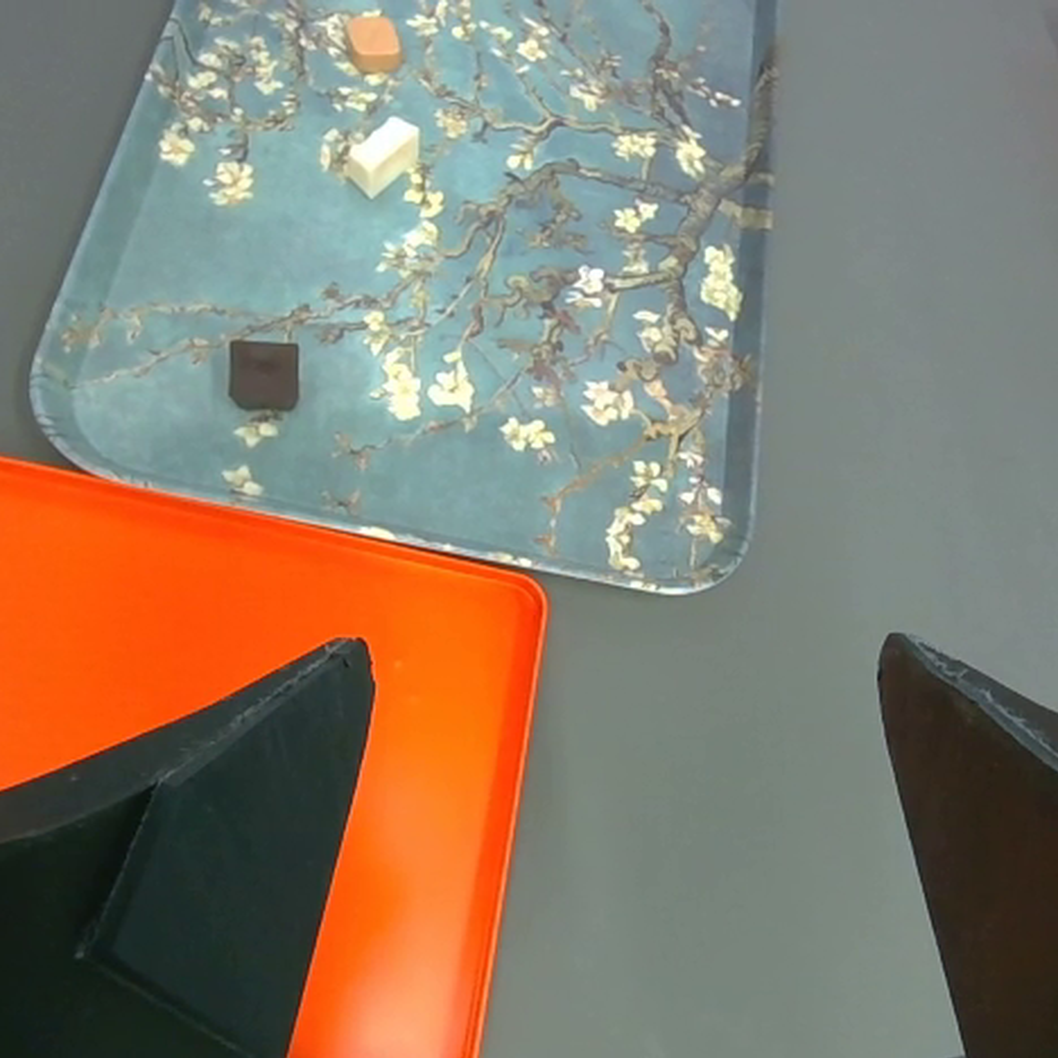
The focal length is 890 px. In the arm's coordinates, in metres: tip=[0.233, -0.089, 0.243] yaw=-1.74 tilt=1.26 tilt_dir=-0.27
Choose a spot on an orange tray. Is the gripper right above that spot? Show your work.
Orange tray: pixel (116, 609)
Where the gripper would land: (451, 792)
Offset right in the image ≈ -0.132 m
Offset up in the image ≈ 0.062 m
Image right, in the arm's axes = (cos(yaw), sin(yaw)) = (cos(-1.74), sin(-1.74)) = (-0.168, -0.986)
Image up, in the arm's axes = (-sin(yaw), cos(yaw)) = (0.986, -0.168)
Move = offset right * image right + offset up * image up = -0.132 * (-0.168, -0.986) + 0.062 * (0.986, -0.168) = (0.083, 0.120) m
New position = tip + move = (0.233, -0.089) + (0.083, 0.120) = (0.316, 0.031) m
Length of the move = sqrt(0.083^2 + 0.120^2) = 0.146 m
Lined up (within 0.02 m)? 0.146 >= 0.02, so no
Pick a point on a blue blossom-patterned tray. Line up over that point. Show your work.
Blue blossom-patterned tray: pixel (527, 326)
Where the gripper would land: (451, 792)
Offset right in the image ≈ 0.018 m
Offset up in the image ≈ 0.216 m
Image right, in the arm's axes = (cos(yaw), sin(yaw)) = (cos(-1.74), sin(-1.74)) = (-0.168, -0.986)
Image up, in the arm's axes = (-sin(yaw), cos(yaw)) = (0.986, -0.168)
Move = offset right * image right + offset up * image up = 0.018 * (-0.168, -0.986) + 0.216 * (0.986, -0.168) = (0.210, -0.054) m
New position = tip + move = (0.233, -0.089) + (0.210, -0.054) = (0.443, -0.143) m
Length of the move = sqrt(0.210^2 + (-0.054)^2) = 0.217 m
Lined up before the move (within 0.02 m)? 0.217 >= 0.02, so no
